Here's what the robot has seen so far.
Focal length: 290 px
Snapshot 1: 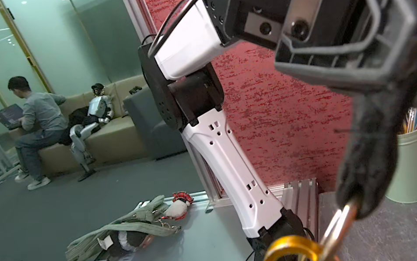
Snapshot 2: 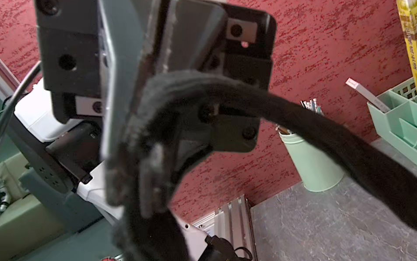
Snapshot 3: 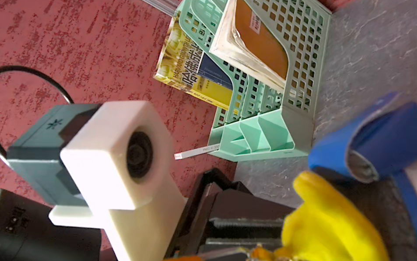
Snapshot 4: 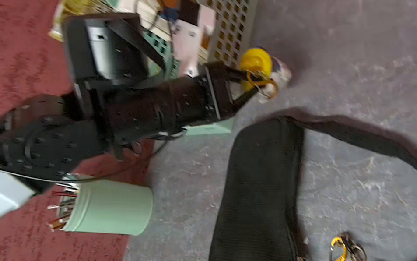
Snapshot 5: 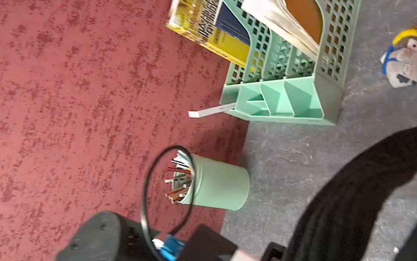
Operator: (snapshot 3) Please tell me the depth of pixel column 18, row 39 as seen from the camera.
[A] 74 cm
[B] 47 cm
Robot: A
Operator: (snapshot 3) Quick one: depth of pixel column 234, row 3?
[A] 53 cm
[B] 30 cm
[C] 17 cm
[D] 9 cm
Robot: A
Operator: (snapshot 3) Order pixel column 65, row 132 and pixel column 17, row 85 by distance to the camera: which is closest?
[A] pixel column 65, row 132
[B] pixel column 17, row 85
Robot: A
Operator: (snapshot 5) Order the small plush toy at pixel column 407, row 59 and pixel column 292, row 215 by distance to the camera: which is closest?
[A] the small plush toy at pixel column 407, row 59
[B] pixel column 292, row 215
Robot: A
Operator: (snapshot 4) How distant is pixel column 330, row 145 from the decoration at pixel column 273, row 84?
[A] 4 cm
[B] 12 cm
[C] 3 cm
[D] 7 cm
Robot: B
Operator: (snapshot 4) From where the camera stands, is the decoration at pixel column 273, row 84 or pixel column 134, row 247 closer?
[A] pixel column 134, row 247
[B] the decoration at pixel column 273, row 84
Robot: B
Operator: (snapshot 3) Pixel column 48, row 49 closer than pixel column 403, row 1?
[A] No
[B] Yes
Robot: A
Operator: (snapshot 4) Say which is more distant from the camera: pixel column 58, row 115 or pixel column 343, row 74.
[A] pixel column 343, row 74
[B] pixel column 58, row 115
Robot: A
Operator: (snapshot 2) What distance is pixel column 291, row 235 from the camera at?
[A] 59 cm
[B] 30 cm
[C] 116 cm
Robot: A
